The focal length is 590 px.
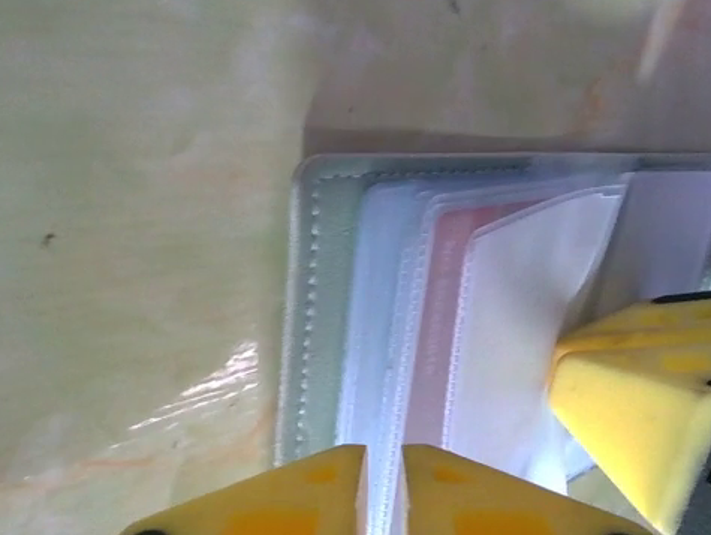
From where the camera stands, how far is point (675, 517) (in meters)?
0.12

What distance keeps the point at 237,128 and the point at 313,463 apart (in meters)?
0.05

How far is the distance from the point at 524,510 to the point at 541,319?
76 mm

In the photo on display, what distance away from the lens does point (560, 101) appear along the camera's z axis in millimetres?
132

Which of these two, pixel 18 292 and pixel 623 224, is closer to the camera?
pixel 18 292

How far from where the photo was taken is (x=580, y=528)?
0.07m

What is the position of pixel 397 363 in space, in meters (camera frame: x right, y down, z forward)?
(0.008, 0.019, 0.115)

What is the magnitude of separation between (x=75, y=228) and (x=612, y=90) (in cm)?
12.4

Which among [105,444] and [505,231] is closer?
[105,444]

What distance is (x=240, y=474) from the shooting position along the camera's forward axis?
0.12 metres

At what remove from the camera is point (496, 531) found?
6.7cm

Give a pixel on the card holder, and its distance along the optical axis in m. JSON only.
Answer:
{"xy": [497, 270], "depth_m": 0.122}

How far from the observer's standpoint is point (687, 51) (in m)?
0.15

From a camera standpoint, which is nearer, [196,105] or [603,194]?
[196,105]

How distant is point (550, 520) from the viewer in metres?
0.07

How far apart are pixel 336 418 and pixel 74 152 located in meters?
0.07

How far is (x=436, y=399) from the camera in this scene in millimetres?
125

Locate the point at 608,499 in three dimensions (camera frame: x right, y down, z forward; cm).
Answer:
(9.6, 8.8, 22.1)
